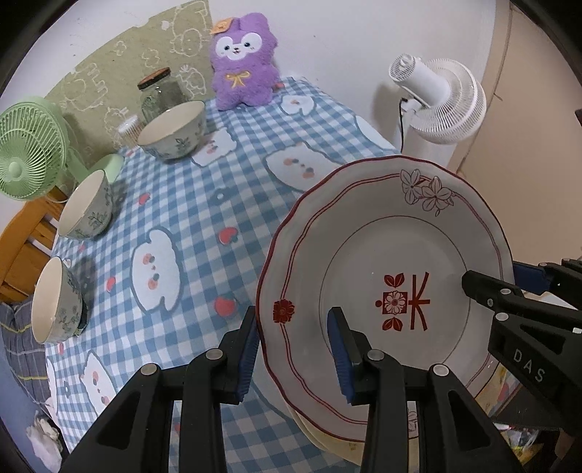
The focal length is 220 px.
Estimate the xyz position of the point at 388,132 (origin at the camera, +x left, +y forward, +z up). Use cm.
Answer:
(-37.2, 72.8, 47.9)

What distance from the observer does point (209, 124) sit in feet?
1.180

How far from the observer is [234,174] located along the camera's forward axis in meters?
0.281

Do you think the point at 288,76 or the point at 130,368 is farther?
the point at 288,76

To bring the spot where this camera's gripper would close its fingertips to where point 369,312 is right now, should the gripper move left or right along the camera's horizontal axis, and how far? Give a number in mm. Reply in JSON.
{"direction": "right", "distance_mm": 48}

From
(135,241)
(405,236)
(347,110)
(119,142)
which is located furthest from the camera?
(119,142)

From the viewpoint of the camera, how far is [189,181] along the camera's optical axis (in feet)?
0.953

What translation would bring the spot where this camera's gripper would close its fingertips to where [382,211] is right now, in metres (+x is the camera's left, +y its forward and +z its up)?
(-0.056, 0.001, 0.062)

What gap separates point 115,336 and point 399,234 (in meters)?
0.317

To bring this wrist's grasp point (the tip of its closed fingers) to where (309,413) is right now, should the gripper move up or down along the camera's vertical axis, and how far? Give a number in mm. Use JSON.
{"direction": "down", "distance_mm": 50}

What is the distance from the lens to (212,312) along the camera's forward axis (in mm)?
203

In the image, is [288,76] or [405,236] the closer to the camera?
[405,236]

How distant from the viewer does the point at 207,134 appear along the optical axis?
345 millimetres

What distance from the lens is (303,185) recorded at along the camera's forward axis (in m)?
0.260

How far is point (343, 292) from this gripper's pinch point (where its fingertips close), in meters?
0.033

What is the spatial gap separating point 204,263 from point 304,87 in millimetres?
425

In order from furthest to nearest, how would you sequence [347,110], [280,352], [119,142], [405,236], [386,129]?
[386,129]
[119,142]
[347,110]
[405,236]
[280,352]

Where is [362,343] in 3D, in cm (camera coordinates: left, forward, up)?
(-2.9, 8.7, -3.8)

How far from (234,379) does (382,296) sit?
0.102 meters

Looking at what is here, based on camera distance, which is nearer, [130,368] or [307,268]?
[307,268]

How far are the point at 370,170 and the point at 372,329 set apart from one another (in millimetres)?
96

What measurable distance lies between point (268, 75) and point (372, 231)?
15.44 inches

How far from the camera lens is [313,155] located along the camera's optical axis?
285mm

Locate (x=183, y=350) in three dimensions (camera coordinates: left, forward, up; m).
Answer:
(0.108, 0.187, -0.095)

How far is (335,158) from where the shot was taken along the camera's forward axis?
0.913ft

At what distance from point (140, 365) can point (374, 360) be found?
9.46 inches

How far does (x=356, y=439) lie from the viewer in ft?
0.291
